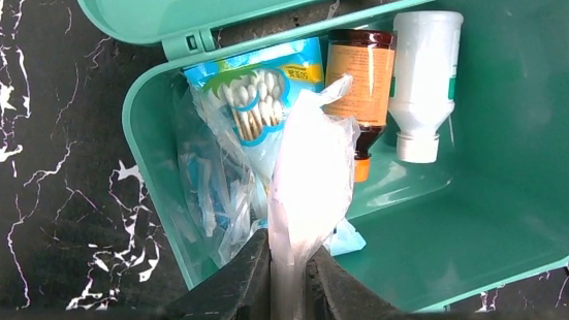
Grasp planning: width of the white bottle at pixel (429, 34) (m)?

approx. 0.039 meters

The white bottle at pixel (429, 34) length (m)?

approx. 0.098 meters

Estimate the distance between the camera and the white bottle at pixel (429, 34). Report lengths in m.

approx. 0.253 meters

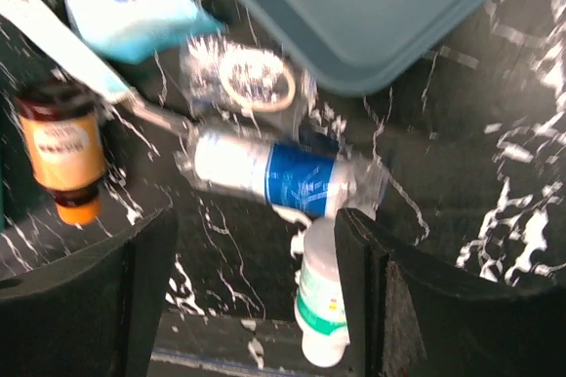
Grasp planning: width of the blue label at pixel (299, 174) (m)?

approx. 0.033 meters

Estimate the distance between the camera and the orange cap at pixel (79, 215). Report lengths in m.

approx. 0.275 meters

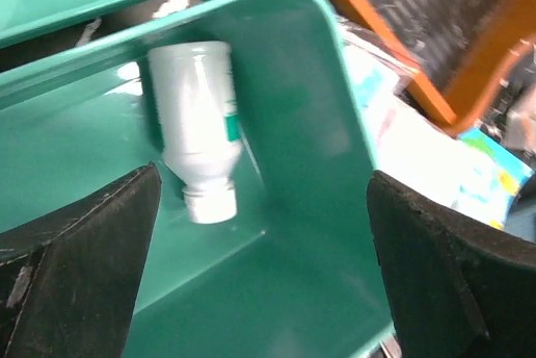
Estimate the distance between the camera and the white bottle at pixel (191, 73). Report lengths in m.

approx. 0.209 meters

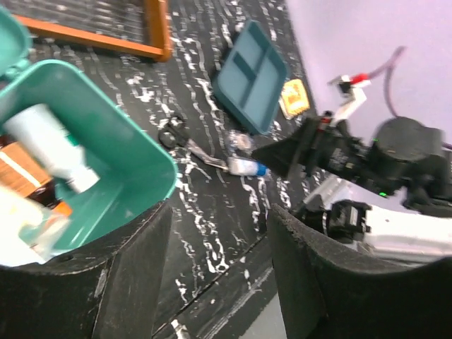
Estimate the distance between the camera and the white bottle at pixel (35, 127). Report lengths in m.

approx. 0.273 meters

